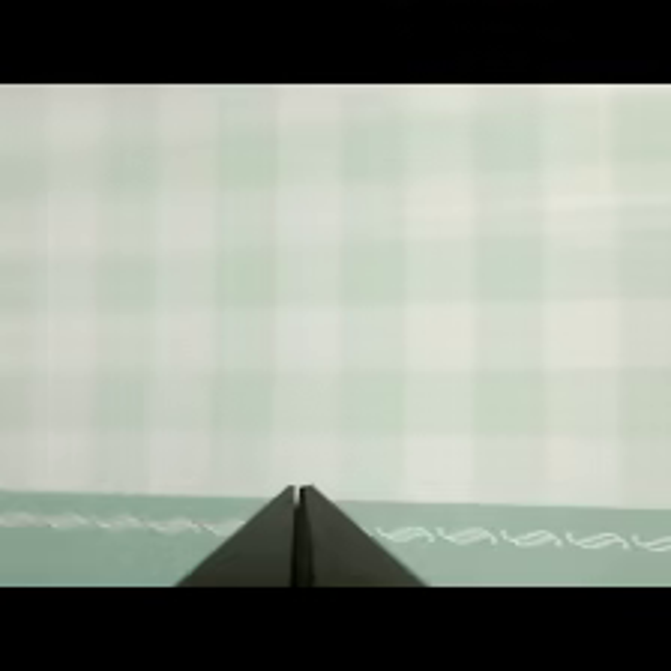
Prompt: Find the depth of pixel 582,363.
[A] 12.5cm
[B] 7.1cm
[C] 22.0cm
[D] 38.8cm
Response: [D]

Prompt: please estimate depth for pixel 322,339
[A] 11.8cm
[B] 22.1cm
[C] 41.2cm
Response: [C]

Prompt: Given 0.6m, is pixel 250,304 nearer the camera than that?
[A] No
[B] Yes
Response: [B]

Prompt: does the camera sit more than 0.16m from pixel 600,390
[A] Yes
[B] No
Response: [A]

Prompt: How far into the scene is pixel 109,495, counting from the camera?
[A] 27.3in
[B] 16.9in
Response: [B]

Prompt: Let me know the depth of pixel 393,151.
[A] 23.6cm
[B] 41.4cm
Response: [B]

